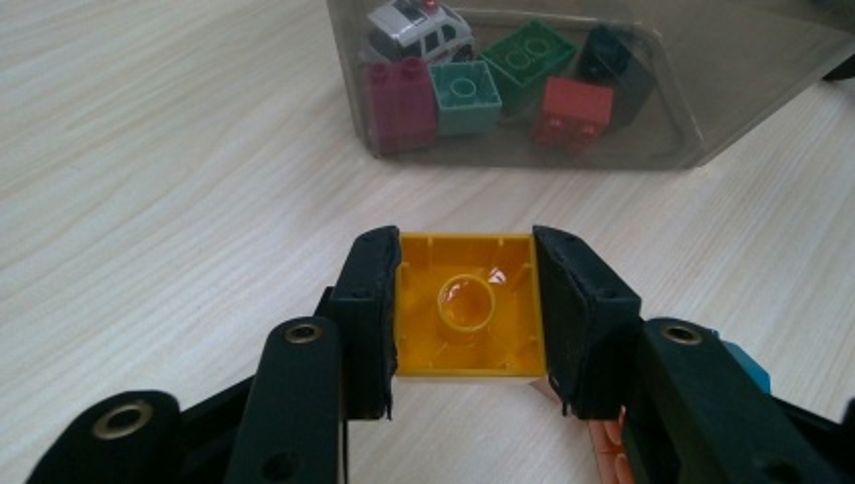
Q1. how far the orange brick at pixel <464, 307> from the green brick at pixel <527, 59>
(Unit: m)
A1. 0.107 m or so.

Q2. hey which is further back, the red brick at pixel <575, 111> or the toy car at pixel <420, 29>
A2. The red brick, it's more distant.

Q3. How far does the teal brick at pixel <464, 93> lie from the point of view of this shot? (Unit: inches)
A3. The teal brick at pixel <464, 93> sits about 7.1 in away.

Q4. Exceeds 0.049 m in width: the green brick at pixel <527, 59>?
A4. Nope

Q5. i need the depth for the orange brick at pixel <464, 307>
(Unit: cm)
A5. 10.1 cm from the camera.

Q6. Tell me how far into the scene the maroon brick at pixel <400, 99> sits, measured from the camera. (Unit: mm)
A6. About 184 mm.

